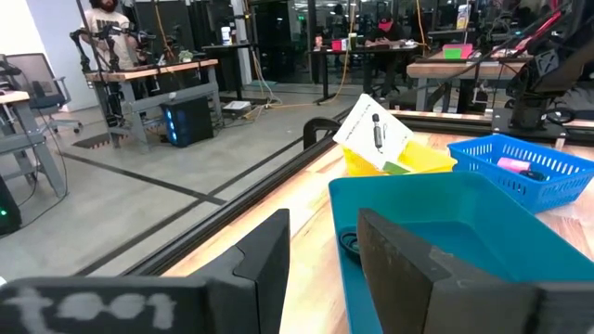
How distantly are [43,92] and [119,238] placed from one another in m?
1.906

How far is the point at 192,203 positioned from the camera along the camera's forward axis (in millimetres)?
2094

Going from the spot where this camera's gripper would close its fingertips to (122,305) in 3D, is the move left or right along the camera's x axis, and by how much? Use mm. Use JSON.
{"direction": "left", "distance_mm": 31}

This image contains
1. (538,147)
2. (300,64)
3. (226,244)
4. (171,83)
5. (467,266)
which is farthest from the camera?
(300,64)

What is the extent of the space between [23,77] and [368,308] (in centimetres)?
344.5

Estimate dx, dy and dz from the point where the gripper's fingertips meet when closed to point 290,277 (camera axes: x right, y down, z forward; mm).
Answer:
(-20, 99, 217)

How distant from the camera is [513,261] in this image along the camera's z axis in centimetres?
30.0

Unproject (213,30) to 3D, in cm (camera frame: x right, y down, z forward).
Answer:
(-97.4, -157.3, 336.9)

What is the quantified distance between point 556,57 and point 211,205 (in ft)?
6.243

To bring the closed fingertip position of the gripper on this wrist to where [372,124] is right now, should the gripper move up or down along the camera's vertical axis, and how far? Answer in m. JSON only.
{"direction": "up", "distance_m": 0.090}

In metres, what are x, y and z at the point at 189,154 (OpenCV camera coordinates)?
(-1.105, -0.153, 3.027)

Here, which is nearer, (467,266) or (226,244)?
(467,266)

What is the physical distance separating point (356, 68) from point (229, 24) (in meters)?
1.987

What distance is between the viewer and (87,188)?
2.466m

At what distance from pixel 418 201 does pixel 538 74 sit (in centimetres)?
41.6

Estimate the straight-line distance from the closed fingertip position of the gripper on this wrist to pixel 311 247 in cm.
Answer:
27.3

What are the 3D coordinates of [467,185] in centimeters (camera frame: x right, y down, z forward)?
(20.6, 1.9, 36.6)

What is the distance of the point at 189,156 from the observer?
9.745ft

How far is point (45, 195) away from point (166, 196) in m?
1.056

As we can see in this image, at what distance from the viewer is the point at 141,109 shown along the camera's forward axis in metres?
2.949

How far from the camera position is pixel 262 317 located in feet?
0.181

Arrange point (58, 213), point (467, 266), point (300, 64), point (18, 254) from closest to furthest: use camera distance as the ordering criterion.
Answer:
point (467, 266) → point (18, 254) → point (58, 213) → point (300, 64)

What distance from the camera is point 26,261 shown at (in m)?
1.652

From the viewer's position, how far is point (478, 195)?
0.359 meters

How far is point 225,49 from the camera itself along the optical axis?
11.175 feet

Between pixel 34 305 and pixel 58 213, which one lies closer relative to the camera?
pixel 34 305

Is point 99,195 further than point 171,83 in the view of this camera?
No
